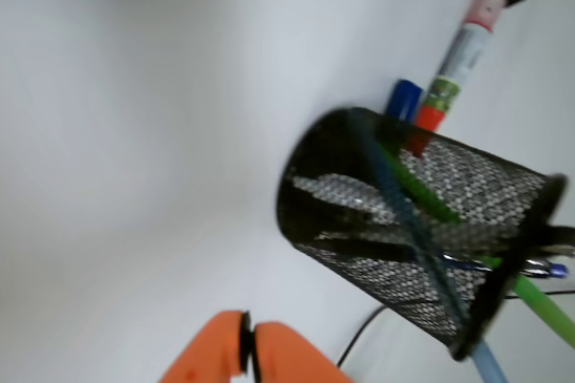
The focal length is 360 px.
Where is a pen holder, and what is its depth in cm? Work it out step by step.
Location: (485, 209)
Opposite edges: (302, 139), (517, 272)
Size in the image = √((517 − 302)² + (272 − 139)²) = 253 px
Physical size ≈ 10.4 cm
Depth = focal length × physical size / size in the image = 360 × 10.4 / 253 = 14.8 cm
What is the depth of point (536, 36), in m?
0.42
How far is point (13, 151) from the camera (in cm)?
8.6
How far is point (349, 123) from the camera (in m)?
0.17
